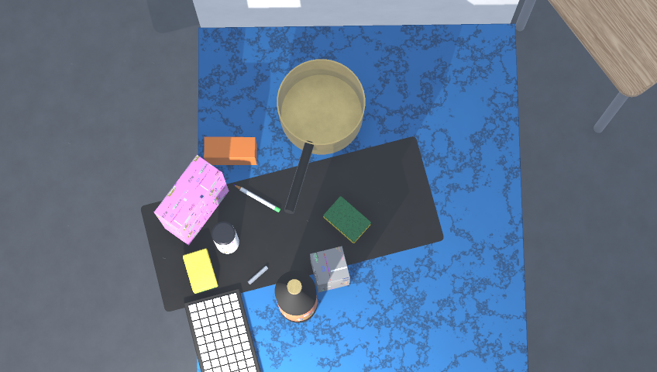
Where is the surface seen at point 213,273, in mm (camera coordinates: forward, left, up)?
(3352, 260, -199)

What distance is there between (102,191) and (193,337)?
106.5cm

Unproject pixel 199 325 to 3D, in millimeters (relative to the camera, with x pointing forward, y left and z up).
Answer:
(3349, 291, -314)

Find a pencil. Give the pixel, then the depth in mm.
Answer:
(258,198), 3413 mm

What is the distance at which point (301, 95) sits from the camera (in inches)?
136.39

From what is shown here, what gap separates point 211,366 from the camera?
131.13 inches

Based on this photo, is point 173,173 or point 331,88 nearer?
point 331,88

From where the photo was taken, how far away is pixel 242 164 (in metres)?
3.43

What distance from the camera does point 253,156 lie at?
3.36 meters

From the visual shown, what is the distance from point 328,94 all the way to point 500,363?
734 mm

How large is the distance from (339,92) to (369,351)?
606 mm

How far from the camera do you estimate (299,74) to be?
341.9 centimetres

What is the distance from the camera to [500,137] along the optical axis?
11.310 ft

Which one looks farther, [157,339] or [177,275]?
[157,339]

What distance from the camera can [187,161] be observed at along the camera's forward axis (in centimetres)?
431.4

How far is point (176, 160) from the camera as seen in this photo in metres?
4.32

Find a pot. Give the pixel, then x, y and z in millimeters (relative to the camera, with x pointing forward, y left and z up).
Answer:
(318, 112), at (3456, 23, 171)

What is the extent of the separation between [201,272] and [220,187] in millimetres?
201
